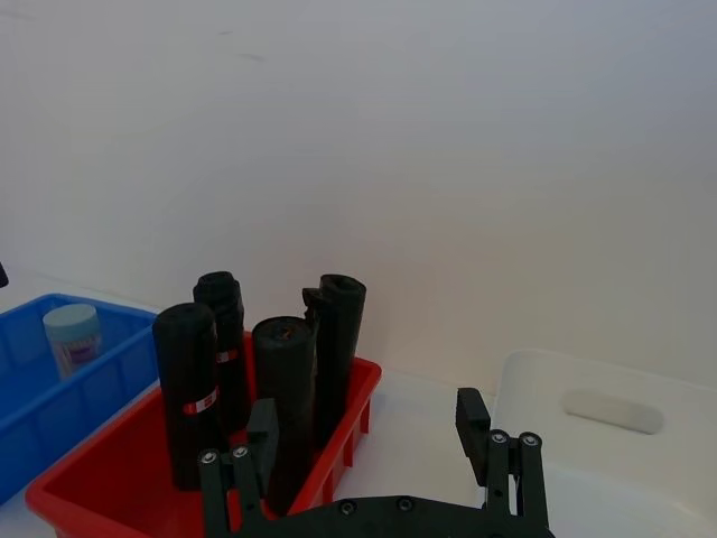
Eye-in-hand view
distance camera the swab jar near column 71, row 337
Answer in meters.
0.463 meters
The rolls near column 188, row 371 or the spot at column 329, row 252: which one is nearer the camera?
The rolls near column 188, row 371
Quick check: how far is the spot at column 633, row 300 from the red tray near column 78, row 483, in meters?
0.494 meters
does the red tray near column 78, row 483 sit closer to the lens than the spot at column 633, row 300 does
Yes
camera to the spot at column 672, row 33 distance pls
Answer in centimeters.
33.2 centimeters
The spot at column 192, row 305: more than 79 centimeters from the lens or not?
No
